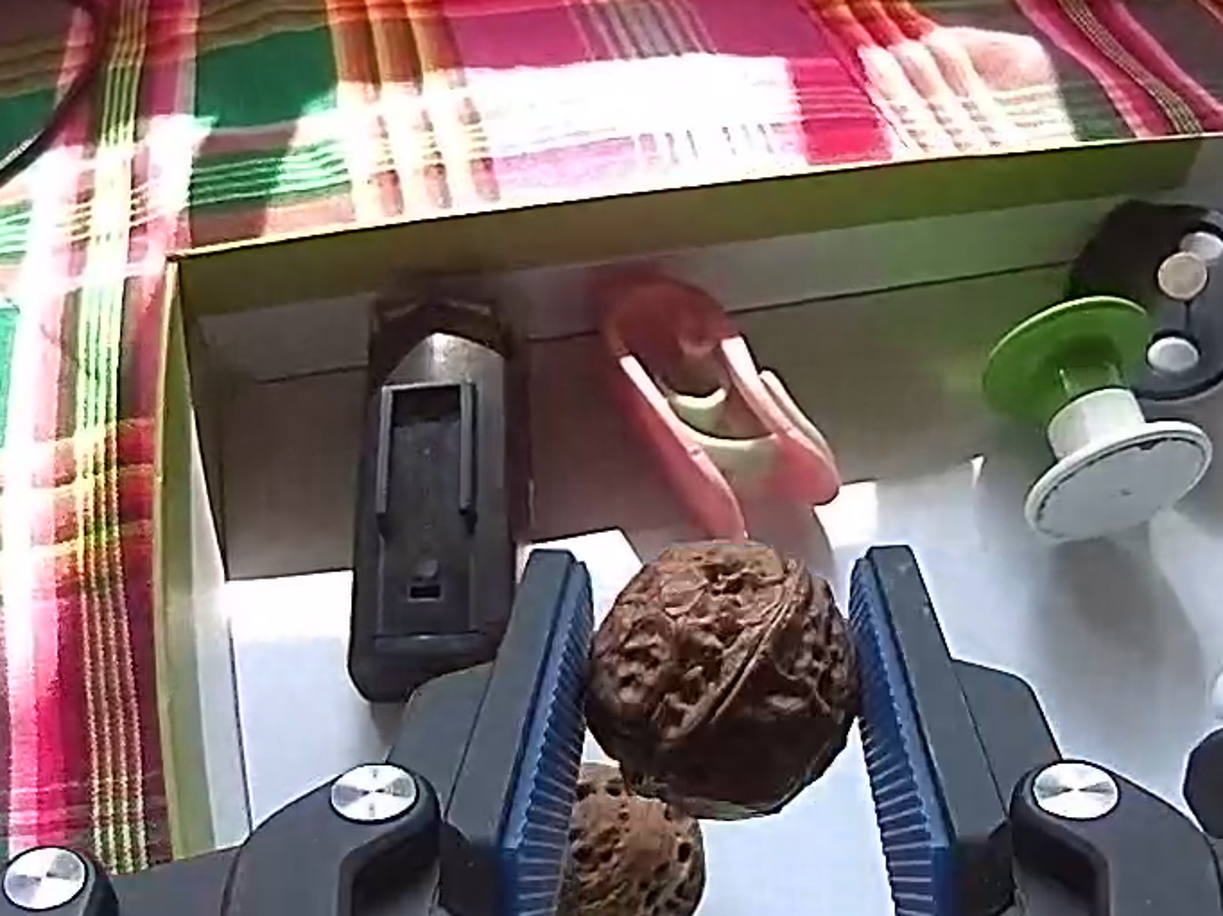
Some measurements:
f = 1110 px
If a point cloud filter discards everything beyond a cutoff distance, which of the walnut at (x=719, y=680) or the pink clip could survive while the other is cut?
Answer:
The walnut
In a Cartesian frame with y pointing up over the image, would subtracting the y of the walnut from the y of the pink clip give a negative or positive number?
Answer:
Positive
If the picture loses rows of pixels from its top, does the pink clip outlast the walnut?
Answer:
No
